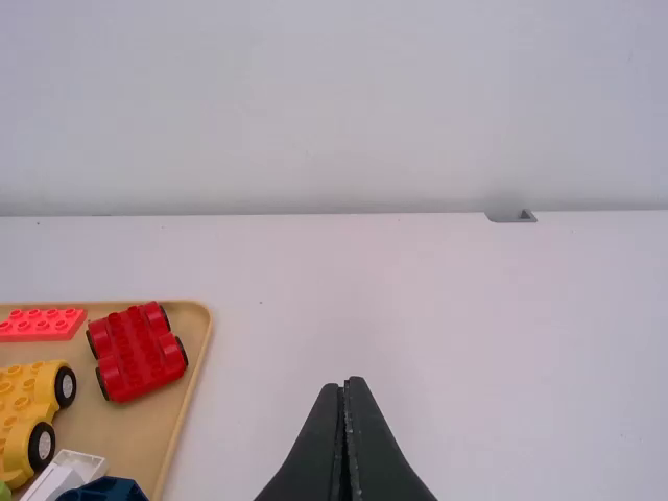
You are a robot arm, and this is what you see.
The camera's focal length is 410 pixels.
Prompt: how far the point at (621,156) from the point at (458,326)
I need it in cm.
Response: 39.6 centimeters

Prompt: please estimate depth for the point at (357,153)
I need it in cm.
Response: 55.0 centimeters

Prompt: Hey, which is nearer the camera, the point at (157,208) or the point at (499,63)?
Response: The point at (499,63)

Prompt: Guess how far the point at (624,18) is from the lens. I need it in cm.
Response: 47.4 centimeters

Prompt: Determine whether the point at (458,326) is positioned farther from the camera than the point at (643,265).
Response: No

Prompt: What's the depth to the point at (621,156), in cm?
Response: 56.7 centimeters

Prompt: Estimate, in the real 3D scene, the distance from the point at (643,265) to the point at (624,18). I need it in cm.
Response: 29.1 centimeters

